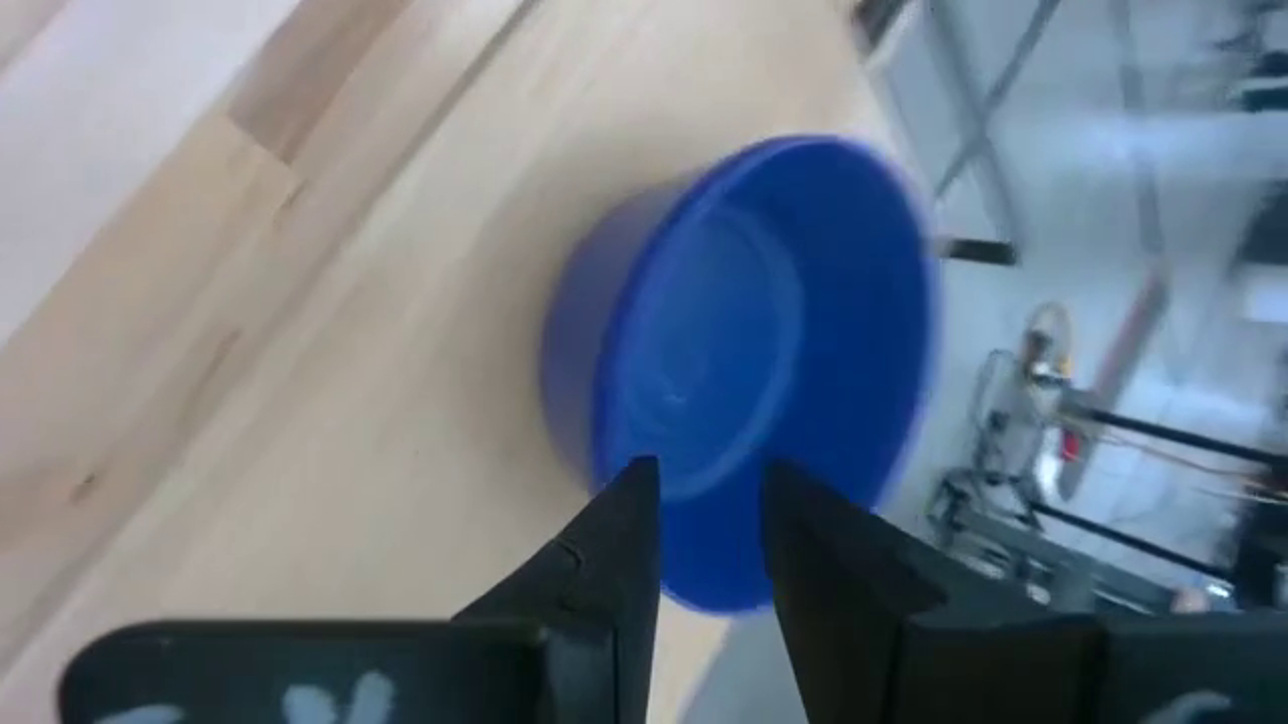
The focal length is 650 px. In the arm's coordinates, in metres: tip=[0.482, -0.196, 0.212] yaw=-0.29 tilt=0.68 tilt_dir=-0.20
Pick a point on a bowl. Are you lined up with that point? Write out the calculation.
Bowl: pixel (765, 342)
Spot straight below the gripper: (591, 414)
Offset right in the picture ~ 0.090 m
Offset up in the picture ~ -0.007 m (measured in the arm's xy plane; from this camera angle, the point appears above the landing spot)
Picture right, in the arm's axes = (cos(yaw), sin(yaw)) = (cos(-0.29), sin(-0.29)) = (0.958, -0.286)
Picture up, in the arm's axes = (-sin(yaw), cos(yaw)) = (0.286, 0.958)
Move = offset right * picture right + offset up * picture up = 0.090 * (0.958, -0.286) + (-0.007) * (0.286, 0.958) = (0.084, -0.032) m
Target = tip + move = (0.482, -0.196) + (0.084, -0.032) = (0.566, -0.228) m
Length of the move = sqrt(0.084**2 + (-0.032)**2) = 0.090 m
Lined up (within 0.02 m)? 0.090 >= 0.02, so no
